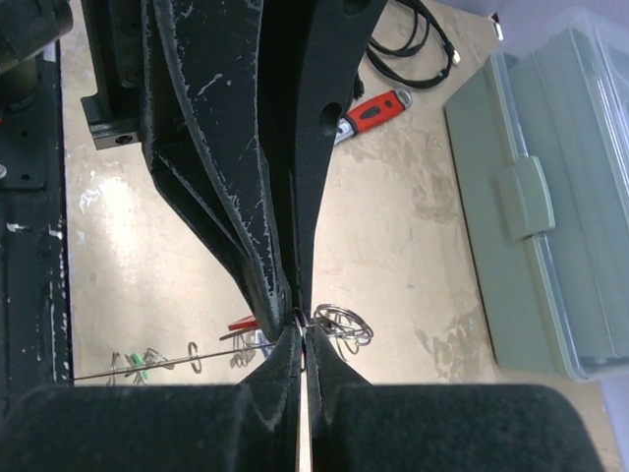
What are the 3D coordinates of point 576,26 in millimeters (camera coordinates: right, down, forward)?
(306, -245, 498)

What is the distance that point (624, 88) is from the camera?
0.480 metres

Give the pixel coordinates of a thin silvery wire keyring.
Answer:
(195, 365)

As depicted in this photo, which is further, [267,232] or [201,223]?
[201,223]

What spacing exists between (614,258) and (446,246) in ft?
0.637

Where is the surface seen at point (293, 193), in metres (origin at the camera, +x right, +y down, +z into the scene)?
(-0.006, -0.013, 0.127)

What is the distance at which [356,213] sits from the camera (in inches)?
20.73

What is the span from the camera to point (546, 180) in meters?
0.505

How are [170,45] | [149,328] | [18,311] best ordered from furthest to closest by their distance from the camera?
1. [149,328]
2. [18,311]
3. [170,45]

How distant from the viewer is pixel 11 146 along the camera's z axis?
36.1cm

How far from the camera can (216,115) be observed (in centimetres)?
10.0

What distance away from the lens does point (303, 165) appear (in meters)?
0.124

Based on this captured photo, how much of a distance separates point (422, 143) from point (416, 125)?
0.028 m

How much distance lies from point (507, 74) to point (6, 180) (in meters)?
0.573

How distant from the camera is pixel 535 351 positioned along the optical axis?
50.6cm

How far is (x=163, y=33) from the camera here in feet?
0.274

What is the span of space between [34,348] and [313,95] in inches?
13.37

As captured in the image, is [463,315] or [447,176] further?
[447,176]
